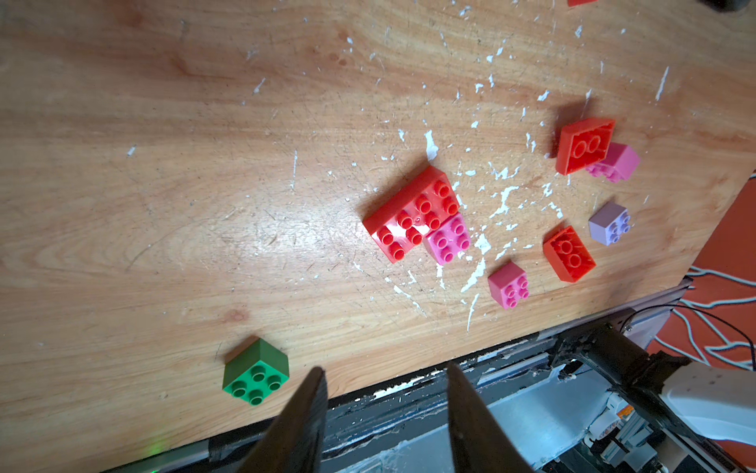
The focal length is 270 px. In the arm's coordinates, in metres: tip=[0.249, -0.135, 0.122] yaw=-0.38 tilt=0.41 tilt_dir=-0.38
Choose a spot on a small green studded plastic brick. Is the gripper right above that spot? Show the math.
Small green studded plastic brick: pixel (256, 375)
Where the gripper would land: (320, 239)
Offset right in the picture ≈ -0.056 m
Offset up in the picture ≈ -0.077 m
Picture right, in the arm's axes = (cos(yaw), sin(yaw)) = (cos(-0.38), sin(-0.38)) = (0.929, -0.371)
Picture up, in the arm's axes = (-sin(yaw), cos(yaw)) = (0.371, 0.929)
Move = offset right × picture right + offset up × picture up = -0.056 × (0.929, -0.371) + (-0.077) × (0.371, 0.929) = (-0.081, -0.051) m
Target = tip + move = (0.249, -0.135) + (-0.081, -0.051) = (0.168, -0.186) m
Length of the move = √((-0.081)² + (-0.051)²) = 0.096 m
Lined up (within 0.02 m)? 0.096 ≥ 0.02, so no
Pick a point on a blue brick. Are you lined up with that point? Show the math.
Blue brick: pixel (610, 222)
Where the gripper would land: (320, 239)
Offset right in the picture ≈ 0.305 m
Offset up in the picture ≈ -0.036 m, after correcting for the viewing angle (in raw pixels, the point is above the landing spot)
Picture right, in the arm's axes = (cos(yaw), sin(yaw)) = (cos(-0.38), sin(-0.38)) = (0.929, -0.371)
Picture up, in the arm's axes = (-sin(yaw), cos(yaw)) = (0.371, 0.929)
Move = offset right × picture right + offset up × picture up = 0.305 × (0.929, -0.371) + (-0.036) × (0.371, 0.929) = (0.270, -0.147) m
Target = tip + move = (0.249, -0.135) + (0.270, -0.147) = (0.519, -0.282) m
Length of the move = √(0.270² + (-0.147)²) = 0.307 m
Lined up (within 0.02 m)? 0.307 ≥ 0.02, so no
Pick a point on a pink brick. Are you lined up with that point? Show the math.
Pink brick: pixel (508, 281)
Where the gripper would land: (320, 239)
Offset right in the picture ≈ 0.172 m
Offset up in the picture ≈ -0.073 m
Picture right, in the arm's axes = (cos(yaw), sin(yaw)) = (cos(-0.38), sin(-0.38)) = (0.929, -0.371)
Picture up, in the arm's axes = (-sin(yaw), cos(yaw)) = (0.371, 0.929)
Move = offset right × picture right + offset up × picture up = 0.172 × (0.929, -0.371) + (-0.073) × (0.371, 0.929) = (0.133, -0.132) m
Target = tip + move = (0.249, -0.135) + (0.133, -0.132) = (0.382, -0.267) m
Length of the move = √(0.133² + (-0.132)²) = 0.187 m
Lined up (within 0.02 m)? 0.187 ≥ 0.02, so no
